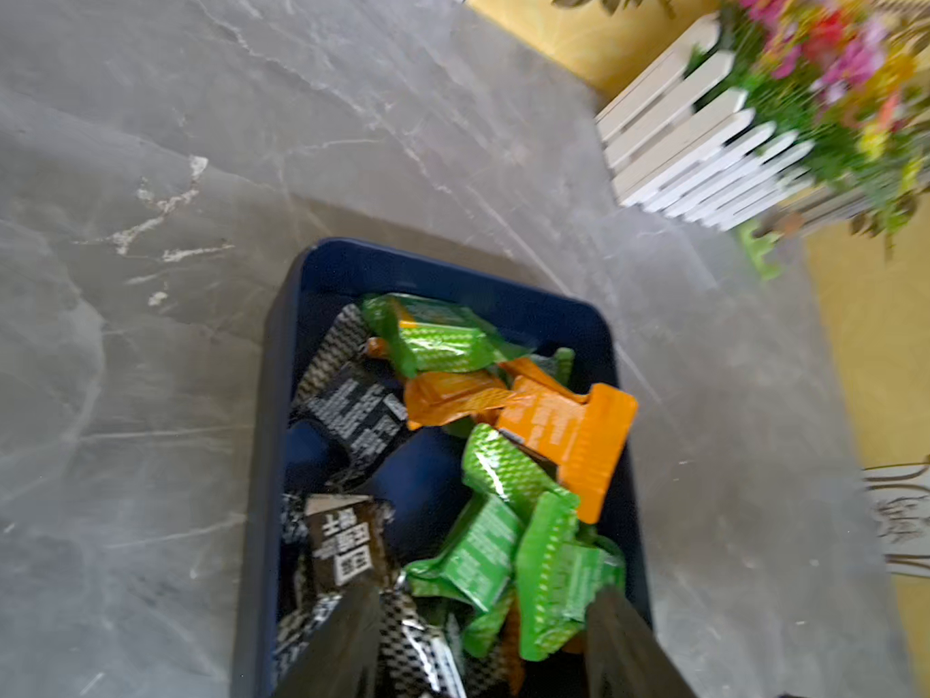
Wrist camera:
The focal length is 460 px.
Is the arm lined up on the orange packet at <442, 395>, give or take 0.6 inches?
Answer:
No
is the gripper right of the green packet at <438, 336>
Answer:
Yes
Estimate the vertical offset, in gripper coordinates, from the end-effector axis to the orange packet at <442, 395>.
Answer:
Down: 1.1 inches
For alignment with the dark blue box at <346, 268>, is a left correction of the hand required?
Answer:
Yes
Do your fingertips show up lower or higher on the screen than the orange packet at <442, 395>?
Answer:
Lower
